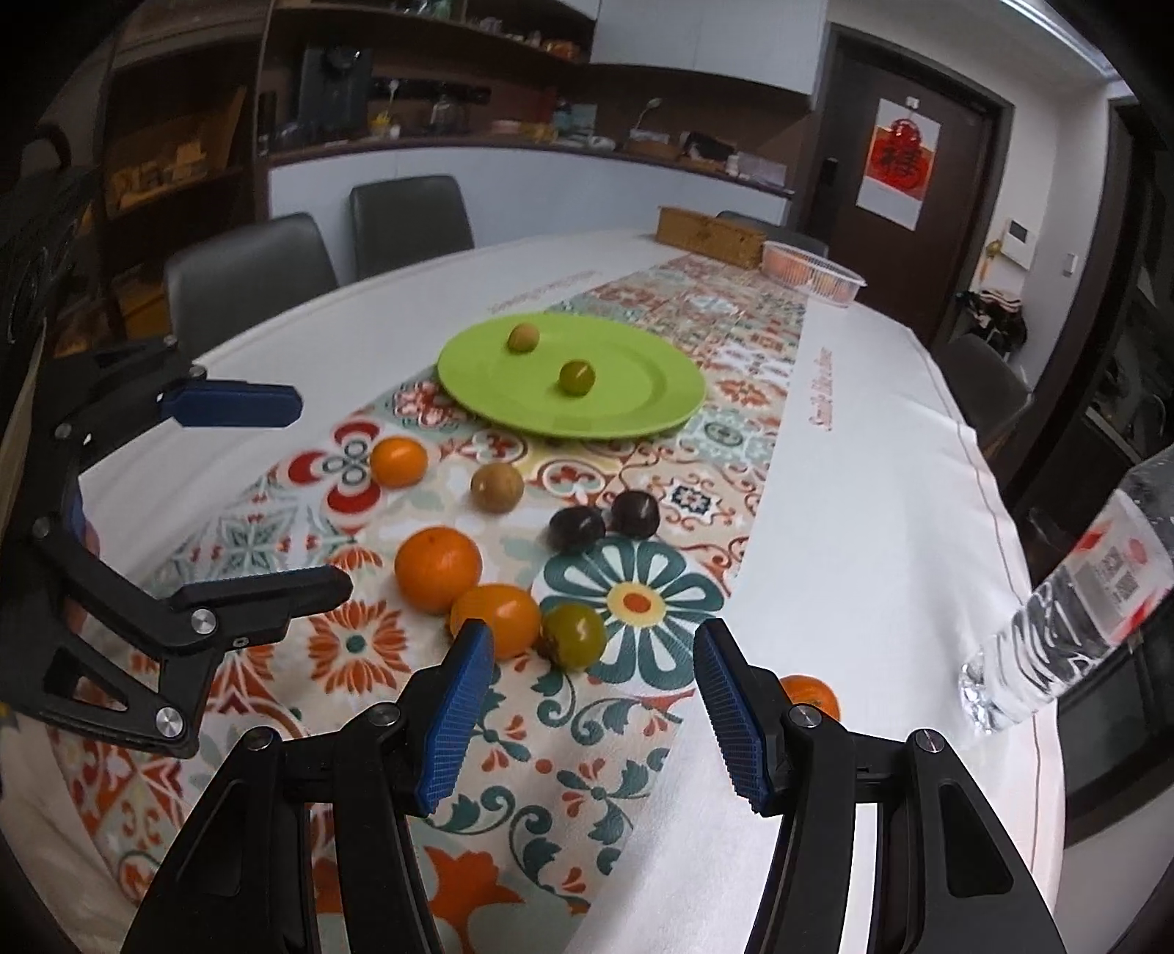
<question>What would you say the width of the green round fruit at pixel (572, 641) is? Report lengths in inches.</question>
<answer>My estimate is 1.1 in.</answer>
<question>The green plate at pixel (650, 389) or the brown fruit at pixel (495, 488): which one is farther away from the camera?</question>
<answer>Looks like the green plate.</answer>
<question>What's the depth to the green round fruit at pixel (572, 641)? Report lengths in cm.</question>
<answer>Roughly 17.7 cm from the viewpoint.</answer>
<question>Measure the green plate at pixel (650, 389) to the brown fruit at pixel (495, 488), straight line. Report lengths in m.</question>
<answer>Best guess: 0.186 m.</answer>
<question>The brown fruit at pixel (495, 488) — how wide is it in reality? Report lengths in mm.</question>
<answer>Maybe 29 mm.</answer>
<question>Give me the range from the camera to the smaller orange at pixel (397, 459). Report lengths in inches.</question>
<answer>9.6 in, roughly.</answer>
